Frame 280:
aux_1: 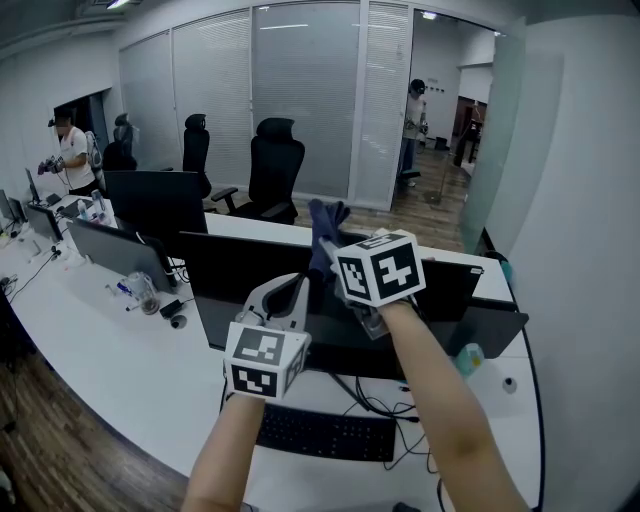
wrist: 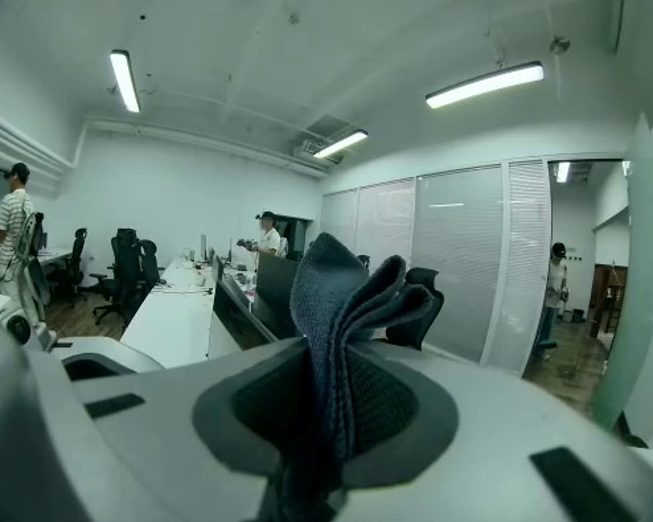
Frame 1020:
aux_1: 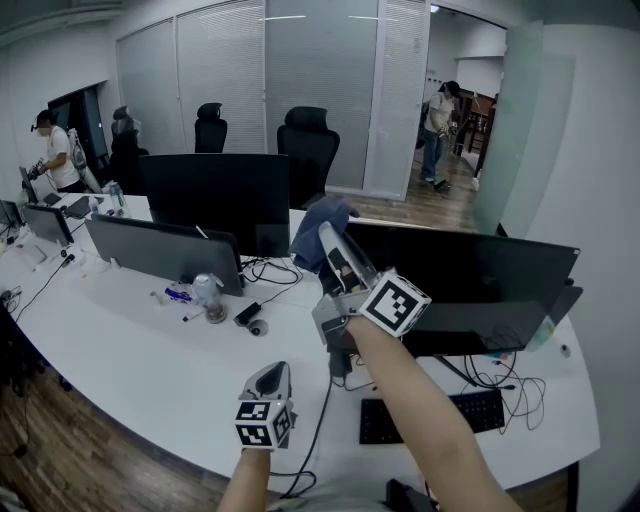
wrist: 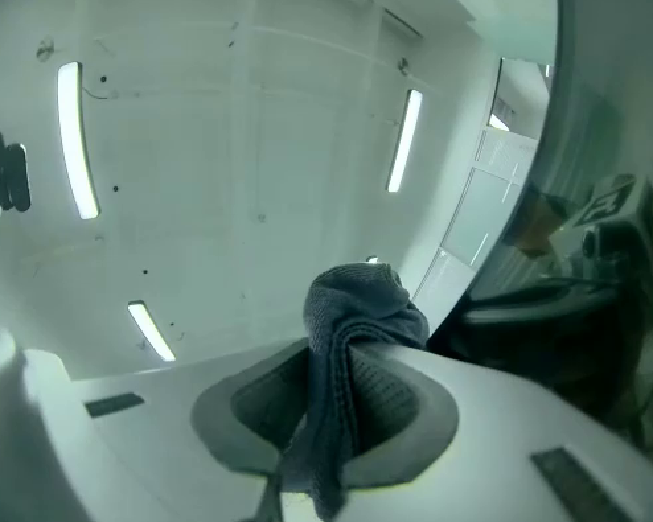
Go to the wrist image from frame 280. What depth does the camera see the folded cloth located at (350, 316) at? 0.10 m
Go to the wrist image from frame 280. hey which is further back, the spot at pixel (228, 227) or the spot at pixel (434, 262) the spot at pixel (228, 227)
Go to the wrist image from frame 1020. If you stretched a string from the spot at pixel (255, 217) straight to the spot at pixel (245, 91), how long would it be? 1.45 m
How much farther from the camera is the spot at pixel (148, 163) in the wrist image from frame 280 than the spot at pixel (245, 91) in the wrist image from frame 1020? 0.99 m
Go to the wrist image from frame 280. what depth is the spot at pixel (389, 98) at 2.47 m
